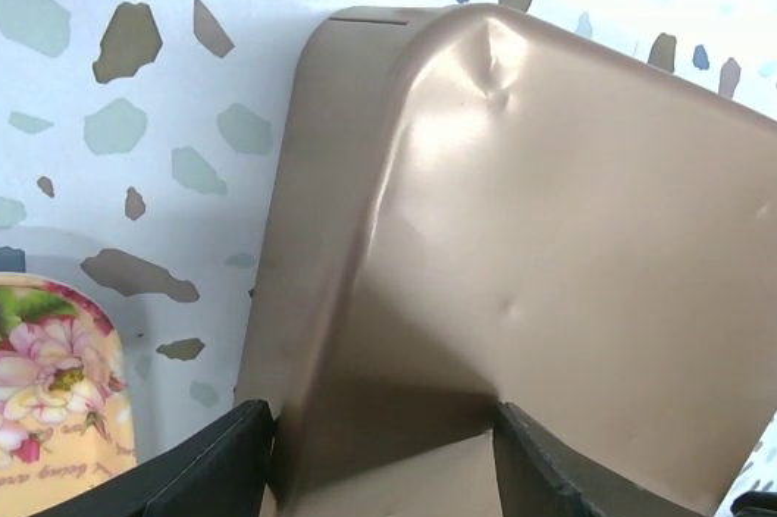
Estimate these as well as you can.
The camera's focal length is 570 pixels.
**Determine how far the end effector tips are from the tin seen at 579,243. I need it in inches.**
2.6 inches

